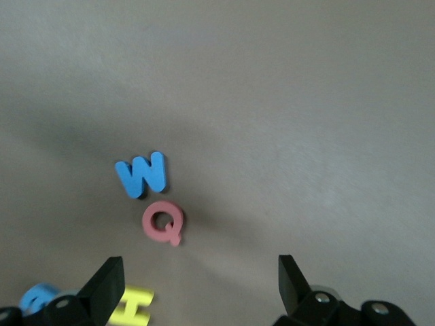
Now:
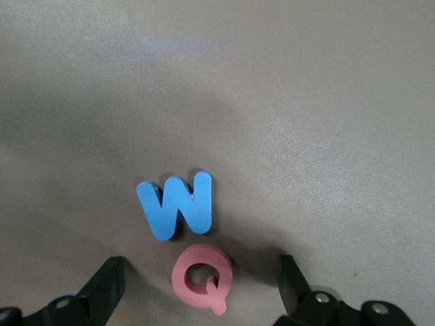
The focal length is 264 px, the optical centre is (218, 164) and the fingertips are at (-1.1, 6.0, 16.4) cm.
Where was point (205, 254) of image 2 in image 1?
[163, 206]
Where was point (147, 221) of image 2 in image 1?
[123, 187]
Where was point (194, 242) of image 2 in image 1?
[156, 199]
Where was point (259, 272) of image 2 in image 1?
[201, 216]
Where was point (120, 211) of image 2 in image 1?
[105, 183]
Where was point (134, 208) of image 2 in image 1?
[113, 179]
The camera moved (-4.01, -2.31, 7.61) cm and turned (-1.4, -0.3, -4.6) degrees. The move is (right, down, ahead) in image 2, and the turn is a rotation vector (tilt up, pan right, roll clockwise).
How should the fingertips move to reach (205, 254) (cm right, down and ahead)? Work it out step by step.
Same point in image 1: (163, 206)
Lens distortion: small
Corrected for the turn = (163, 206) rotated by (1.4, 0.3, 4.6) degrees = (162, 195)
Disparity in y = 195 - 254 = -59 px
Pixels from centre = 195 - 164 = 31 px
Depth = (focal length * move down - pixels from centre * move ahead) / disparity = (264 * (-2.31) - 31 * 7.61) / (-59) = (-609.84 - 235.91) / (-59) = -845.75 / (-59) = 14.3 cm
Right of the camera = (x - centre x) * depth / focal length = (205 - 218) * 14.3 / 264 = -0.7 cm
Down from the camera = (y - centre y) * depth / focal length = (254 - 164) * 14.3 / 264 = 4.9 cm
Offset = (right, down, depth) - fingertips = (-0.7, 4.9, 14.3) - (-1.1, 6.0, 16.4) = (0.4, -1.1, -2.1) cm
Between the fingers? maybe
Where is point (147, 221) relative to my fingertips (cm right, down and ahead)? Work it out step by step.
Same point in image 1: (123, 187)
Lens distortion: small
Corrected for the turn = (123, 187) rotated by (1.4, 0.3, 4.6) degrees = (123, 173)
Disparity in y = 173 - 221 = -48 px
Pixels from centre = 173 - 164 = 9 px
Depth = (focal length * move down - pixels from centre * move ahead) / disparity = (264 * (-2.31) - 9 * 7.61) / (-48) = (-609.84 - 68.49) / (-48) = -678.33 / (-48) = 14.1 cm
Right of the camera = (x - centre x) * depth / focal length = (147 - 218) * 14.1 / 264 = -3.8 cm
Down from the camera = (y - centre y) * depth / focal length = (221 - 164) * 14.1 / 264 = 3.0 cm
Offset = (right, down, depth) - fingertips = (-3.8, 3.0, 14.1) - (-1.1, 6.0, 16.4) = (-2.7, -3.0, -2.3) cm
Between the fingers? no
